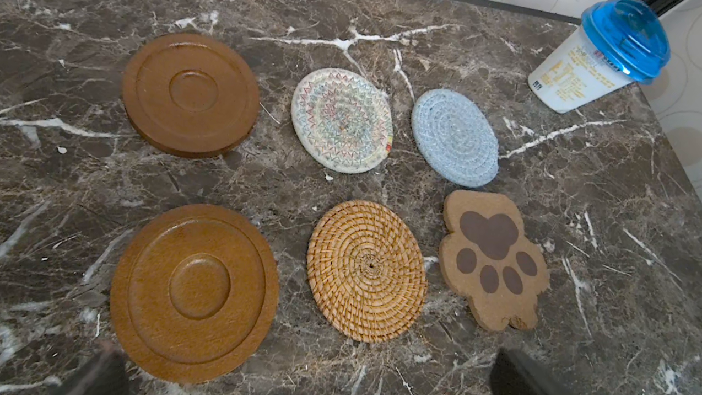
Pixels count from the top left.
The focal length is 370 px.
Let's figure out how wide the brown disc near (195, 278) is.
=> 4.3 inches
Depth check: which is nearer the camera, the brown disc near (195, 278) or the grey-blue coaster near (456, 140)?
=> the brown disc
